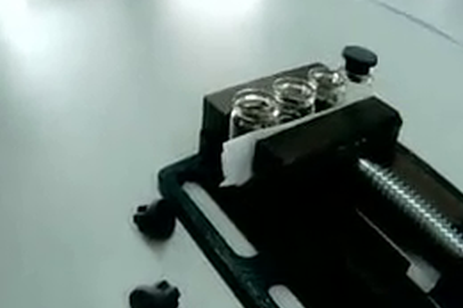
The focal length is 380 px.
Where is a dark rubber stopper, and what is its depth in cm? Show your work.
Position in the image: (152, 299)
Edge pixels: (130, 306), (177, 306)
Size in pixels = 177 - 130 = 47 px
Physical size ≈ 1.8 cm
Depth = focal length * physical size / size in pixels = 380 * 1.8 / 47 = 14.6 cm
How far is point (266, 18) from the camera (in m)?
0.38
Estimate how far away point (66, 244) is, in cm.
17.1
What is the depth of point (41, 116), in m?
0.25
